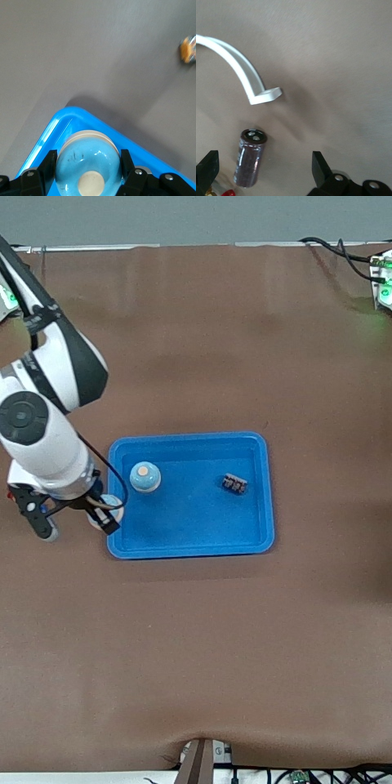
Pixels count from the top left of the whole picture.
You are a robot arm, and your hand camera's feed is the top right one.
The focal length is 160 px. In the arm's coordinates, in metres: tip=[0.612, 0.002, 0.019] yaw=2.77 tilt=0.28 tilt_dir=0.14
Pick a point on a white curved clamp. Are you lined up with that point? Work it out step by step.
White curved clamp: at (267, 94)
Where the gripper would land: (271, 146)
Gap right in the image ≈ 0.005 m, after correcting for the viewing angle (in raw pixels, the point is left of the landing spot)
Gap up in the image ≈ 0.070 m
Image right, in the arm's axes = (cos(yaw), sin(yaw)) = (cos(2.77), sin(2.77)) = (-0.932, 0.363)
Image up, in the arm's axes = (-sin(yaw), cos(yaw)) = (-0.363, -0.932)
Move = gap right × image right + gap up × image up = 0.005 × (-0.932, 0.363) + 0.070 × (-0.363, -0.932) = (-0.030, -0.063) m
Target = tip + move = (0.612, 0.002) + (-0.030, -0.063) = (0.582, -0.061) m
Length of the move = √((-0.030)² + (-0.063)²) = 0.070 m
Lined up (within 0.02 m)? 0.070 ≥ 0.02, so no
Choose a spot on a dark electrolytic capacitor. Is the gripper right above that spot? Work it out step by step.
Dark electrolytic capacitor: at (250, 156)
Where the gripper would land: (271, 146)
Gap right in the image ≈ -0.017 m
Gap up in the image ≈ 0.000 m
Image right, in the arm's axes = (cos(yaw), sin(yaw)) = (cos(2.77), sin(2.77)) = (-0.932, 0.363)
Image up, in the arm's axes = (-sin(yaw), cos(yaw)) = (-0.363, -0.932)
Move = gap right × image right + gap up × image up = -0.017 × (-0.932, 0.363) + 0.000 × (-0.363, -0.932) = (0.016, -0.006) m
Target = tip + move = (0.612, 0.002) + (0.016, -0.006) = (0.628, -0.004) m
Length of the move = √(0.016² + (-0.006)²) = 0.017 m
Lined up (within 0.02 m)? 0.017 < 0.02, so yes
